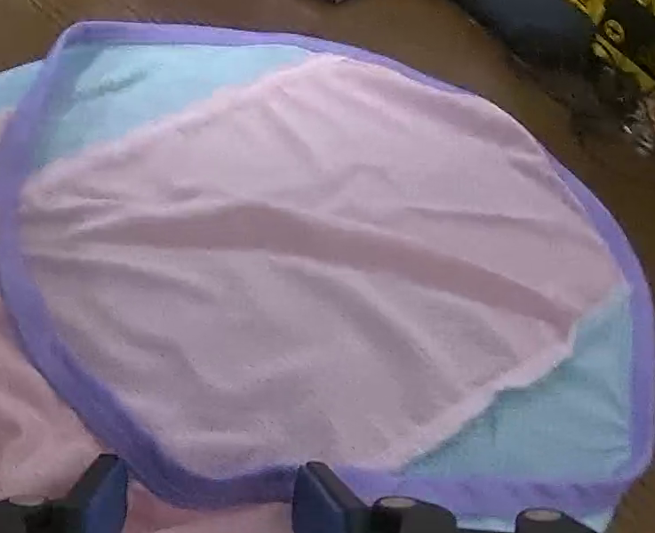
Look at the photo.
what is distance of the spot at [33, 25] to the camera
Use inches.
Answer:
~10.6 in.
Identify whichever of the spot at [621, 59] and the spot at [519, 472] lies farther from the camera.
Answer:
The spot at [621, 59].
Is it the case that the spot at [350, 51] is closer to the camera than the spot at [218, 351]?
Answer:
Nope.
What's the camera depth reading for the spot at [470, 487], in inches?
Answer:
~7.0 in.
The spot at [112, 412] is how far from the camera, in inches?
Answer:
~6.5 in.
